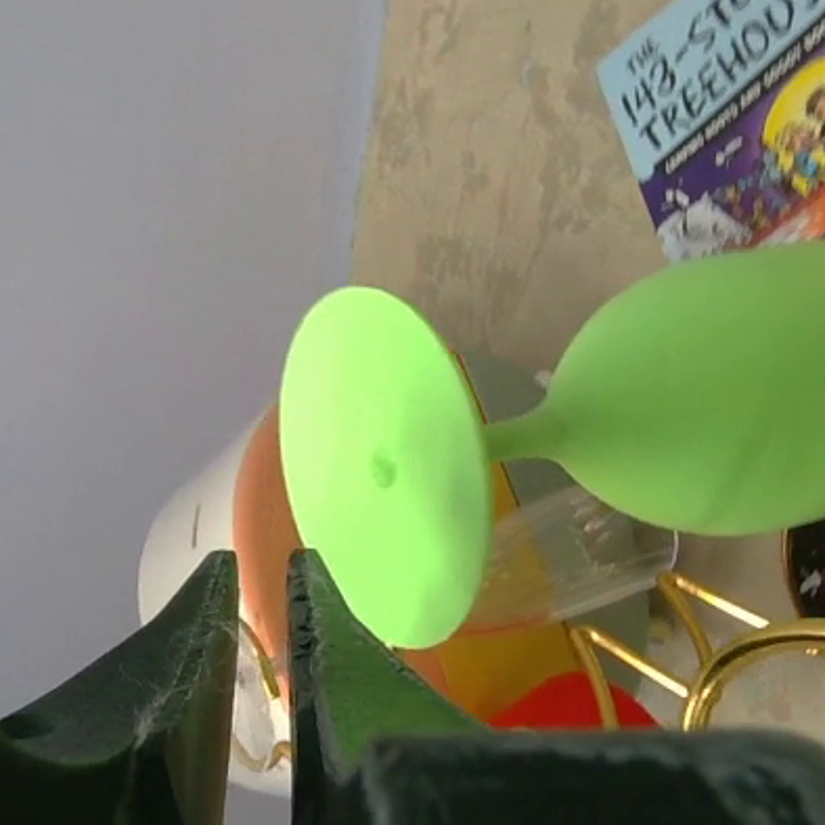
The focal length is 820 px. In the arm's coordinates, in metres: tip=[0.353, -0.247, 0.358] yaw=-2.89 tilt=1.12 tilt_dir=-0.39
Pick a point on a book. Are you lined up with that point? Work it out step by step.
Book: pixel (788, 97)
Where the gripper would land if lowered straight down: (405, 529)
Error right in the image ≈ -0.089 m (as if seen from straight overhead; perspective puts the point's pixel right of the landing spot)
Error up in the image ≈ 0.113 m
Image right, in the arm's axes = (cos(yaw), sin(yaw)) = (cos(-2.89), sin(-2.89)) = (-0.969, -0.249)
Image up, in the arm's axes = (-sin(yaw), cos(yaw)) = (0.249, -0.969)
Move = error right × image right + error up × image up = -0.089 × (-0.969, -0.249) + 0.113 × (0.249, -0.969) = (0.114, -0.087) m
New position = tip + move = (0.353, -0.247) + (0.114, -0.087) = (0.467, -0.334) m
Distance to move = √(0.114² + (-0.087)²) = 0.143 m
Lined up (within 0.02 m)? 0.143 ≥ 0.02, so no
